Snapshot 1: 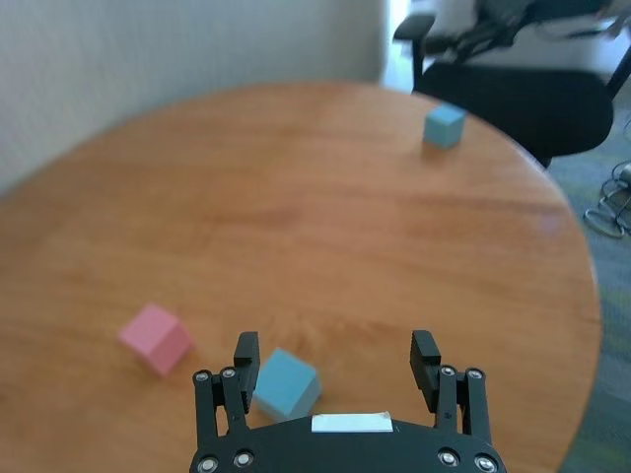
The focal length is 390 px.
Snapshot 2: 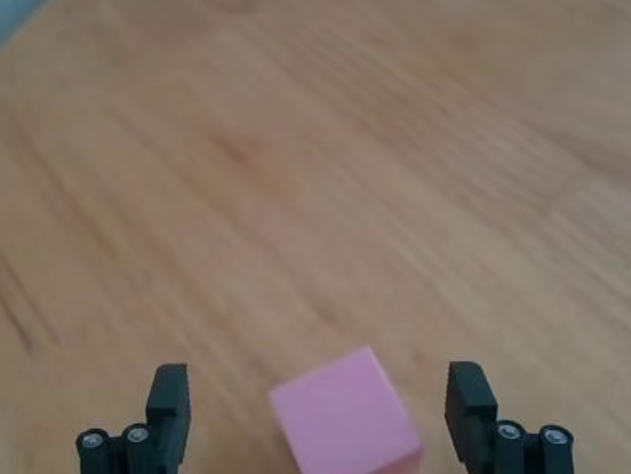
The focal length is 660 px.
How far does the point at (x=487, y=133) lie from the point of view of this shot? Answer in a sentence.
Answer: Relative to the camera, the point at (x=487, y=133) sits at a depth of 25.6 cm.
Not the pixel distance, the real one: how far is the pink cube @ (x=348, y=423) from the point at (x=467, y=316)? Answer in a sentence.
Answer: distance from the pink cube @ (x=348, y=423) to the point at (x=467, y=316) is roughly 6.5 cm
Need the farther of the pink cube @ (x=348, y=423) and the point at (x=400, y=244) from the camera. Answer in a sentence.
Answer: Of the pair the pink cube @ (x=348, y=423) and the point at (x=400, y=244), the one farther out is the point at (x=400, y=244).
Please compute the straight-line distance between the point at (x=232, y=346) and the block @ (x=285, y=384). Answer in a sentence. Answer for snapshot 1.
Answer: distance from the point at (x=232, y=346) to the block @ (x=285, y=384) is roughly 6.8 cm
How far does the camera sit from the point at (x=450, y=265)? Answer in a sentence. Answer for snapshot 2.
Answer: The camera is separated from the point at (x=450, y=265) by 22.6 cm.
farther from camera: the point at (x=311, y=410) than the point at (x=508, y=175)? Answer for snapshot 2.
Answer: No
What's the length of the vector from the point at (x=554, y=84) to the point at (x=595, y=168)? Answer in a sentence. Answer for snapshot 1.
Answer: The distance separating the point at (x=554, y=84) and the point at (x=595, y=168) is roughly 57.5 cm.
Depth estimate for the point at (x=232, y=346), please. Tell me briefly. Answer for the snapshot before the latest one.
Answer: The scene depth at the point at (x=232, y=346) is 27.8 cm.
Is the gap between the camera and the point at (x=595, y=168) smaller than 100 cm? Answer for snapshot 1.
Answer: No
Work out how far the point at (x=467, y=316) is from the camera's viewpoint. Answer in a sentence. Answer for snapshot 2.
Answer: In camera coordinates, the point at (x=467, y=316) has a depth of 21.5 cm.
